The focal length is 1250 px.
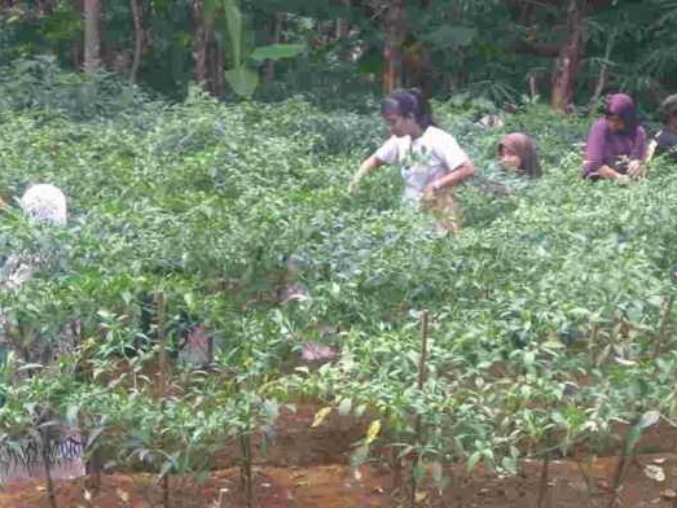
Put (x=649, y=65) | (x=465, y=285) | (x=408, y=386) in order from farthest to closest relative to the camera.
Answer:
(x=649, y=65)
(x=465, y=285)
(x=408, y=386)

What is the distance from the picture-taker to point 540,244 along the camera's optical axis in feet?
14.4

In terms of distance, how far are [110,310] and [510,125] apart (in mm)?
5421

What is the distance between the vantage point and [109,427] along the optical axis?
339 centimetres

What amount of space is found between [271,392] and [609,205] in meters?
2.05

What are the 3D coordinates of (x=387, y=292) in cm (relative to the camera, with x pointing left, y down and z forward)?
(-16, 12, 405)

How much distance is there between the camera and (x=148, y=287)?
373 centimetres

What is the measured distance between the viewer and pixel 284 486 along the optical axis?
14.4ft

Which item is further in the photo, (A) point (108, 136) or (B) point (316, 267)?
(A) point (108, 136)

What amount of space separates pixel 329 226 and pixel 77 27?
8411 millimetres

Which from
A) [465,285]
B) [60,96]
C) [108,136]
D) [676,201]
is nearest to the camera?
[465,285]

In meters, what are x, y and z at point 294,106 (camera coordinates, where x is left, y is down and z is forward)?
(0.30, -1.00, 8.53)

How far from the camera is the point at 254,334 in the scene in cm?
361

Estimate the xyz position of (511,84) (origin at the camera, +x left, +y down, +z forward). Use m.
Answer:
(-1.68, -1.64, 12.08)

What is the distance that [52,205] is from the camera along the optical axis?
15.2 ft

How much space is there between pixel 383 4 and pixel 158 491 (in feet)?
27.2

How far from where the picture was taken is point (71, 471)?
13.5 feet

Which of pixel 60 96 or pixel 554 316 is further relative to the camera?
pixel 60 96

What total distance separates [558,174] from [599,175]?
2.17ft

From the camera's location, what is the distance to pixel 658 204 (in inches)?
191

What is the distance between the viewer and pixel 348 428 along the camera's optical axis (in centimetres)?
476

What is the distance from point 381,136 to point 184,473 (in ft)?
17.8

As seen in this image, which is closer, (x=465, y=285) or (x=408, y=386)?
(x=408, y=386)
